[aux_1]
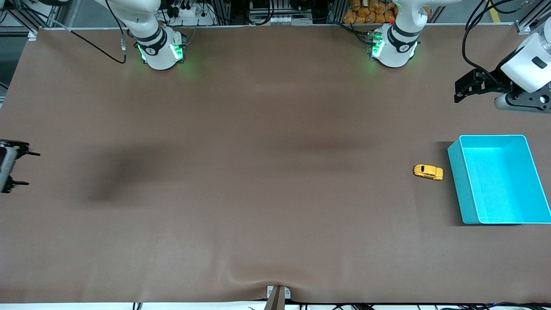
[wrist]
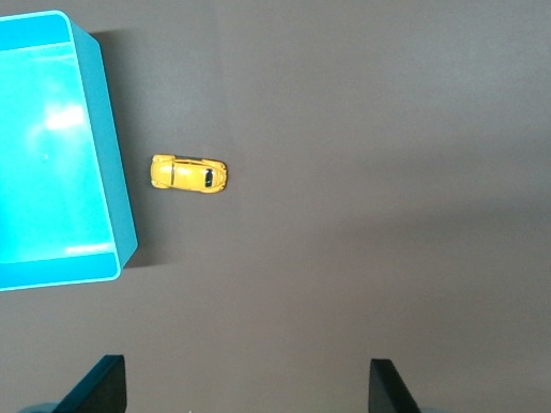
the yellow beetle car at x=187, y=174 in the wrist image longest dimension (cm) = 10.7
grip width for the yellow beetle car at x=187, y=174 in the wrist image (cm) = 4.3
